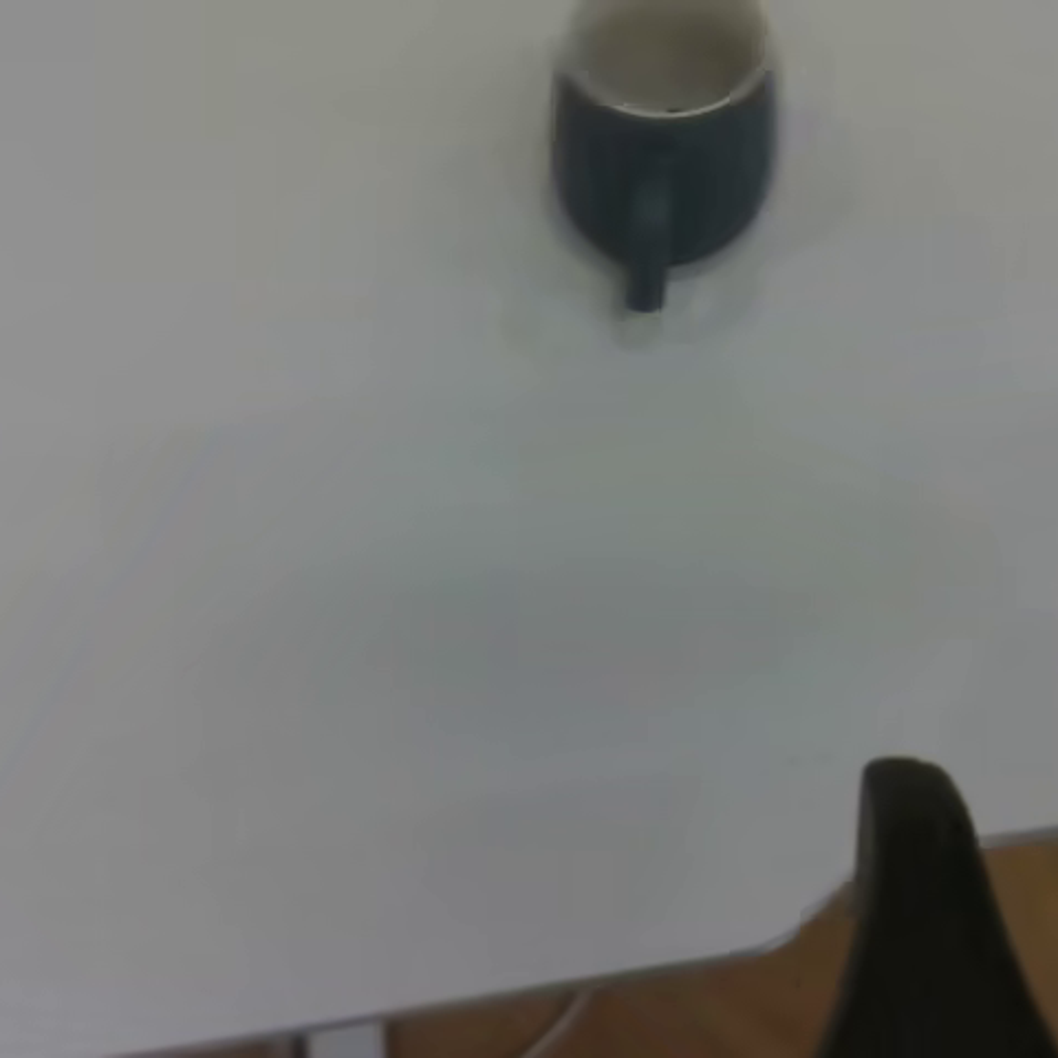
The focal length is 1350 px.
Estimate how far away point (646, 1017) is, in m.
1.219
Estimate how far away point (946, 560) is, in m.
0.515
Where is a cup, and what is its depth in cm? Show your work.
Position in the image: (664, 133)
Endpoints: (552, 157), (774, 157)
Apparent span = 774 - 552 = 222 px
True span ≈ 8.9 cm
Depth = focal length · true span / apparent span = 1350 · 8.9 / 222 = 54.1 cm
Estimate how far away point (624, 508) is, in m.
0.522
